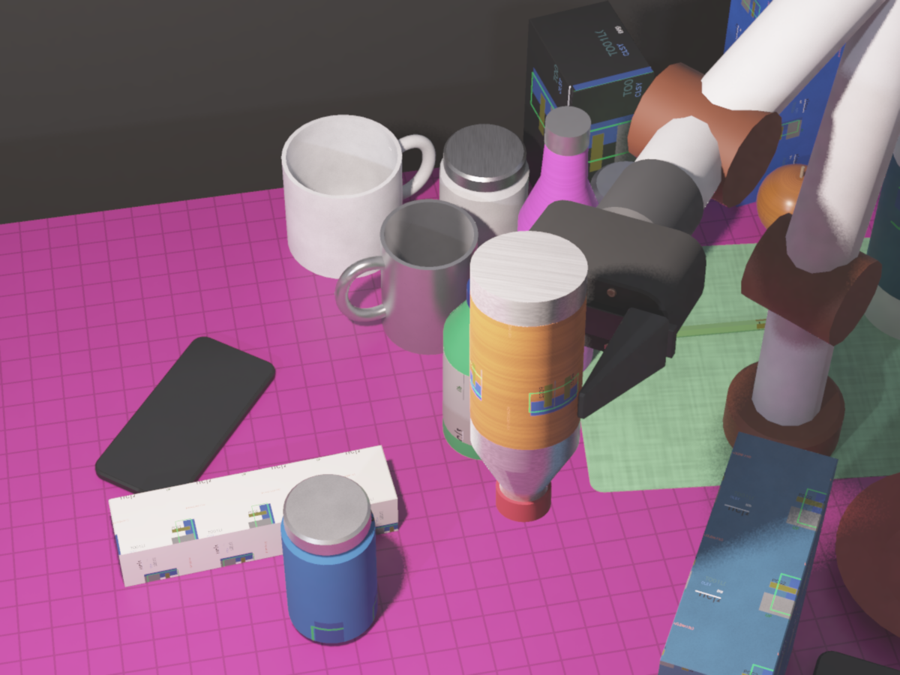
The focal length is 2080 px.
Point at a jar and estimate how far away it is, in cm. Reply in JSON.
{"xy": [329, 558], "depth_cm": 130.0}
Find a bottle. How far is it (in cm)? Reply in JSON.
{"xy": [526, 364], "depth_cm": 102.4}
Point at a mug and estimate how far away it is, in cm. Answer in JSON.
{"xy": [412, 286], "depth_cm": 148.7}
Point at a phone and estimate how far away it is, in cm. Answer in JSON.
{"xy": [186, 418], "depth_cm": 148.9}
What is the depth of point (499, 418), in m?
1.052
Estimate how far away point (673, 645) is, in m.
1.134
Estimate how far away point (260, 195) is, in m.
1.648
